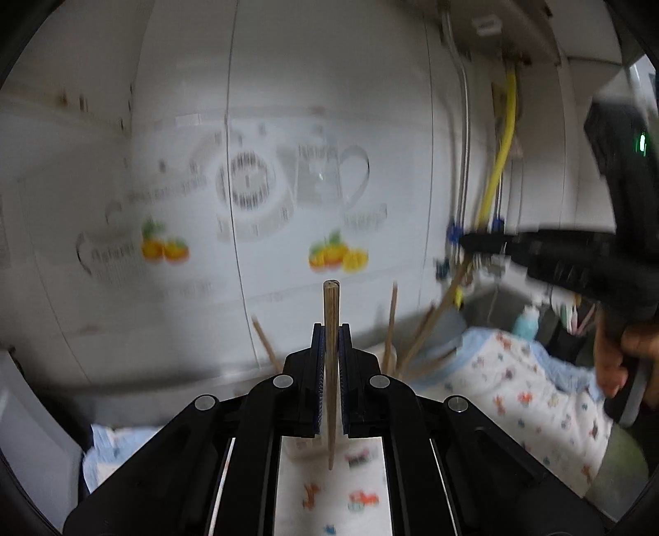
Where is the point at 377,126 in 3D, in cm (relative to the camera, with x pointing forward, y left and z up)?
(32.9, -6.6, 20.6)

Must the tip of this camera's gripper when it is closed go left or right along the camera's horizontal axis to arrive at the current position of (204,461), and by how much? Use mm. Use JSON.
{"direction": "left", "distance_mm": 35}

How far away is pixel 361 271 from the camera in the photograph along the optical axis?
0.407m

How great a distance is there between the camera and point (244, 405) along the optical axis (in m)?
0.069

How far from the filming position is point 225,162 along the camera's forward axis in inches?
10.40

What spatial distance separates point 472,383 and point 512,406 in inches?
4.34

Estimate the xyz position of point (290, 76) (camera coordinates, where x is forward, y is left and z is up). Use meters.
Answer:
(0.254, 0.053, 0.242)

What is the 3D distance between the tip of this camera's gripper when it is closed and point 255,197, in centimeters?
22.6

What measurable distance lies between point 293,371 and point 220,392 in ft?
1.075

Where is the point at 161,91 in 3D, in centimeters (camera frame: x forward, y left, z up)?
(19.2, 20.1, 20.7)

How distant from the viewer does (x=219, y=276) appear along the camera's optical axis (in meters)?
0.310

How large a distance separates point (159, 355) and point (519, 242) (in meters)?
0.442

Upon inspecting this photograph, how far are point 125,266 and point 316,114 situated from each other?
1.041ft

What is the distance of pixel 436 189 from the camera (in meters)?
0.416

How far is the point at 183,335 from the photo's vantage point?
1.020 ft

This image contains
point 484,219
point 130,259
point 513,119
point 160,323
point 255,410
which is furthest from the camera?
point 484,219

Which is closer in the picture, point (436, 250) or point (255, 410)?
point (255, 410)

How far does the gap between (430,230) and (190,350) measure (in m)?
0.455

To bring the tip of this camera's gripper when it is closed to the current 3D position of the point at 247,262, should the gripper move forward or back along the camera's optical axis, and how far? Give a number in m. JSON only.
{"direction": "forward", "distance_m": 0.190}

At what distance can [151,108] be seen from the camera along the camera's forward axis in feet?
0.642

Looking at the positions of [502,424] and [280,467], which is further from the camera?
[502,424]

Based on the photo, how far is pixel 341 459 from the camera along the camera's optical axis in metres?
0.312

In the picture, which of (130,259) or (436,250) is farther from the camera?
(436,250)

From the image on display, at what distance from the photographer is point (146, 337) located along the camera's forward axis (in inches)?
11.21

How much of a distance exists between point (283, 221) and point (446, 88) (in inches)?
15.34

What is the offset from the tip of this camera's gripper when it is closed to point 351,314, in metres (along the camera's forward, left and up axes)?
(0.300, -0.034, -0.047)

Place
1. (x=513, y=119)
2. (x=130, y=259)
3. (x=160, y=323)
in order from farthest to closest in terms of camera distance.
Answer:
(x=513, y=119), (x=160, y=323), (x=130, y=259)
